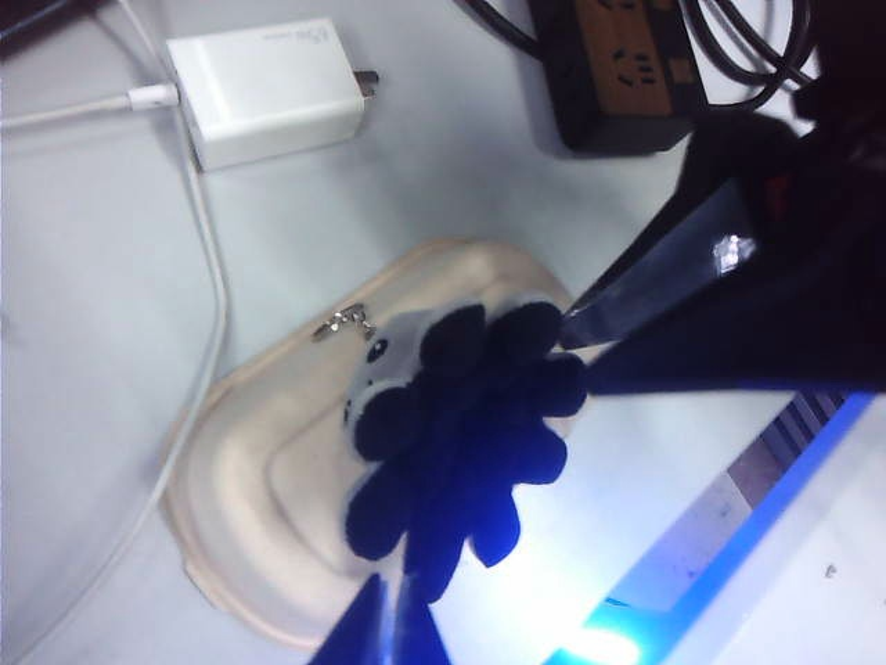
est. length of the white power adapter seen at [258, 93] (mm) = 68
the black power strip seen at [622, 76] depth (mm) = 305
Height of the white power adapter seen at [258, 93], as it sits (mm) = 31
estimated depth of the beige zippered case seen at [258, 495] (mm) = 198
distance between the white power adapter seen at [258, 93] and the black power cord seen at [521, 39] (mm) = 151
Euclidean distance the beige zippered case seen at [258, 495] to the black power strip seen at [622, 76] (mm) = 250
